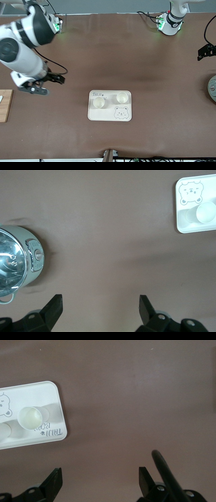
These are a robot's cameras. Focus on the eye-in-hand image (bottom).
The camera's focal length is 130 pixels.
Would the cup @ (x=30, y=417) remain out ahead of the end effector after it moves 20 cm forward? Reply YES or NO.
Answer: YES
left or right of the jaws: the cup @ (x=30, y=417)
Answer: left
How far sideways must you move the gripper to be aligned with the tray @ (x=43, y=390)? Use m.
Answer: 0.219 m left
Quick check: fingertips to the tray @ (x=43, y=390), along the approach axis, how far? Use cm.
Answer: 32.4 cm
